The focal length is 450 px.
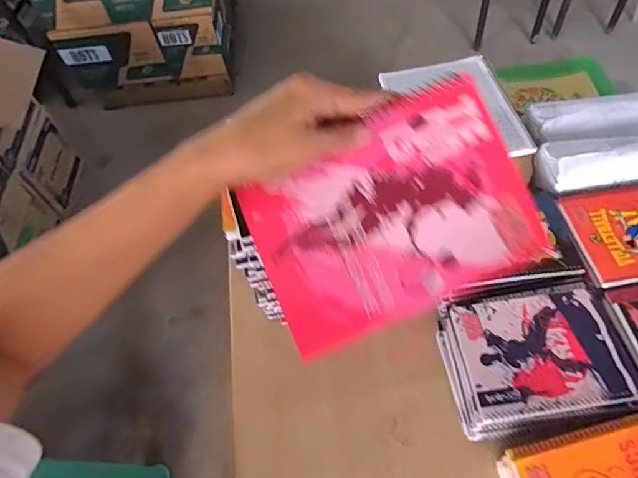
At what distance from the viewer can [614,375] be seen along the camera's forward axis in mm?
529

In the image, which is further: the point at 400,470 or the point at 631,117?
the point at 631,117

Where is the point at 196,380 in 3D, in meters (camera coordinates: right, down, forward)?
(-0.415, 0.486, 1.569)

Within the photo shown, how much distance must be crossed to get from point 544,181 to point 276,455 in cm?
58.6

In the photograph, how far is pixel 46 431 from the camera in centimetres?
154.9

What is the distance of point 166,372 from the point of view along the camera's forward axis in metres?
1.597

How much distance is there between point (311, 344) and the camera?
314 mm

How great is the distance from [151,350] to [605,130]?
151.5cm

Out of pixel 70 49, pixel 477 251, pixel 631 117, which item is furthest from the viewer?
pixel 70 49

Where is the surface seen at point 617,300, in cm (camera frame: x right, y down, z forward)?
(41.0, 8.4, 58.1)

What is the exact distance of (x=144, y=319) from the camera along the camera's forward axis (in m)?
1.640

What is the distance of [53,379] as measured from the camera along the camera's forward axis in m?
1.608

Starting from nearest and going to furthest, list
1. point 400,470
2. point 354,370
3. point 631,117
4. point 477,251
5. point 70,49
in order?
point 477,251 < point 400,470 < point 354,370 < point 631,117 < point 70,49

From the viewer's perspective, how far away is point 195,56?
257.5 centimetres

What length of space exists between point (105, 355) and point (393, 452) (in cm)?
135.1

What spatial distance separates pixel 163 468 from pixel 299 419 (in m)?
1.087

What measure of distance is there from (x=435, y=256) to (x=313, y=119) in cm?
12.7

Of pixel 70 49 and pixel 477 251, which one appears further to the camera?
pixel 70 49

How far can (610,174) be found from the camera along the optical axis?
0.699m

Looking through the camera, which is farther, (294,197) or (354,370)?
(354,370)

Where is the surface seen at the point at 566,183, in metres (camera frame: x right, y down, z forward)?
(0.403, -0.090, 0.698)

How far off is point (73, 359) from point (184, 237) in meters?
0.564

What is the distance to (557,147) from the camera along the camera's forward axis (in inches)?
28.58
